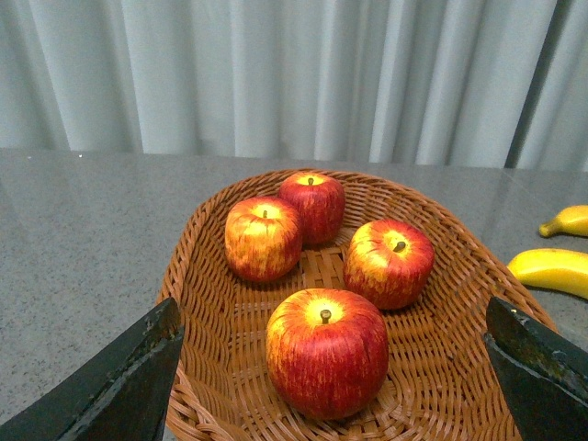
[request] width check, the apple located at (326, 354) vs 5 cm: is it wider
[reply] Yes
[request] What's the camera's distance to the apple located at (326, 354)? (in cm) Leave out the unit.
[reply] 19.0
